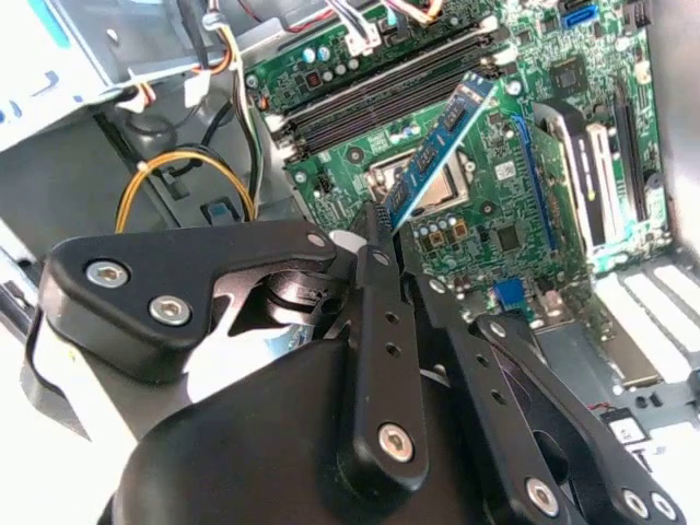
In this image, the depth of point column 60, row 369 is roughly 76 mm.
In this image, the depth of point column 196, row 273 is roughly 86 mm.
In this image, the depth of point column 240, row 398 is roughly 70 mm.
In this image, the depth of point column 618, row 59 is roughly 269 mm.
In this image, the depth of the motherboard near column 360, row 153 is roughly 309 mm.
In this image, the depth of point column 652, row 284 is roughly 315 mm.
